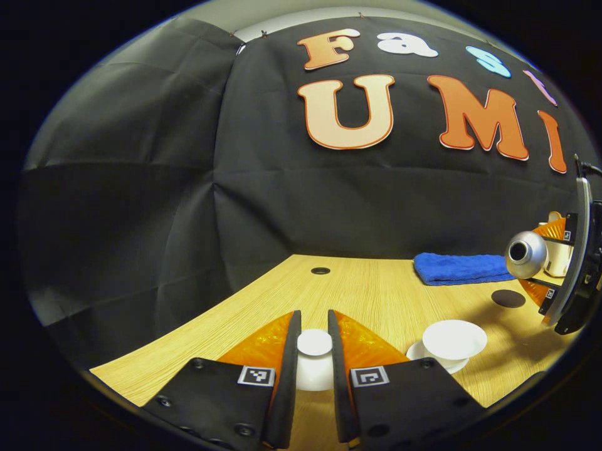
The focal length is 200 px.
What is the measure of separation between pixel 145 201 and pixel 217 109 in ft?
1.55

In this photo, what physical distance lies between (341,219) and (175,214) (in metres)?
0.52

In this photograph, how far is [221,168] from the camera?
0.65 meters

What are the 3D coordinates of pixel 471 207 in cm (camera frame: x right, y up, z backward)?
(52.5, 6.9, -45.2)

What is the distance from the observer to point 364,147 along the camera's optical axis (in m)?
0.55

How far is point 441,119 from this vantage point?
41.4 centimetres

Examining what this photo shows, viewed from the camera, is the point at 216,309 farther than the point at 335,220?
No

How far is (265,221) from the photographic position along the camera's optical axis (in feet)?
2.27

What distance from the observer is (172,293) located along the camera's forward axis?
482 millimetres

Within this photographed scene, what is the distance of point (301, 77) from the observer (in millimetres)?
546

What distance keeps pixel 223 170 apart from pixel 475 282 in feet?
2.88

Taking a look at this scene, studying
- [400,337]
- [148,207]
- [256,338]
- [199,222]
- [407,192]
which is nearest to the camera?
[256,338]

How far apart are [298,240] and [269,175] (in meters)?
0.27

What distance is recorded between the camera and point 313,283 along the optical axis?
494 millimetres

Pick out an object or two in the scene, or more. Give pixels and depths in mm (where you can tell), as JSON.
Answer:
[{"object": "open teacup", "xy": [453, 342]}, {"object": "lid", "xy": [314, 343], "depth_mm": 95}]

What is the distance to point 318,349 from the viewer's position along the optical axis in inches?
3.52

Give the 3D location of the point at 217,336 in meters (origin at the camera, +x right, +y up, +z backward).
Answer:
(-0.134, -0.197, -0.252)

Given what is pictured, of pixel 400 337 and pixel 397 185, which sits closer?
pixel 400 337
